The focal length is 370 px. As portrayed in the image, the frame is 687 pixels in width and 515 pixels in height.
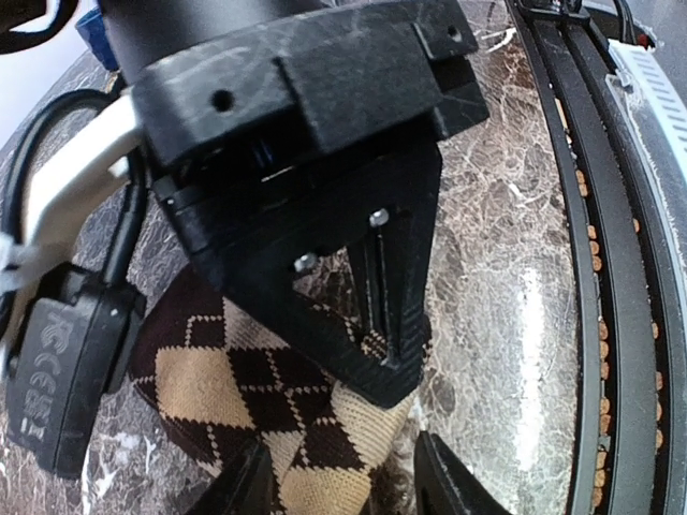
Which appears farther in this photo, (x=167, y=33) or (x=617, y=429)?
(x=617, y=429)

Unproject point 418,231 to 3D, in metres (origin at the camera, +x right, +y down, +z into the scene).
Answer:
(0.022, -0.007, 0.095)

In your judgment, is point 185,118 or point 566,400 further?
point 566,400

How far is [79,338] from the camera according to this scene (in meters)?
0.062

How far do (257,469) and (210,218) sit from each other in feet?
0.187

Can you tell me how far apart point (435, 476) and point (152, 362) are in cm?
12.5

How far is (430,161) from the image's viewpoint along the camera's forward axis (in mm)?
90

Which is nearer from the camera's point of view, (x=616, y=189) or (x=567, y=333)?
(x=567, y=333)

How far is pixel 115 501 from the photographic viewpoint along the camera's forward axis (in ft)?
0.427

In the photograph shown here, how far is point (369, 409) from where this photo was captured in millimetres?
109

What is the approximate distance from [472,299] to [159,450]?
15.6 cm

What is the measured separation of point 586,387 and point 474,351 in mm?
51

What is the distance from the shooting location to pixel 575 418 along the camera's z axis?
11.3cm

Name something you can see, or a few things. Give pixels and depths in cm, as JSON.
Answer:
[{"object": "argyle sock", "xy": [215, 386], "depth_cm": 13.1}]

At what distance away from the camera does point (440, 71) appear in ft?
0.201

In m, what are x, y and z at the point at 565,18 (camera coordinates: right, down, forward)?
(0.210, -0.219, 0.240)

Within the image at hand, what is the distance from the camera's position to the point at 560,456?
0.355 feet

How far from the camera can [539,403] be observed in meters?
0.121
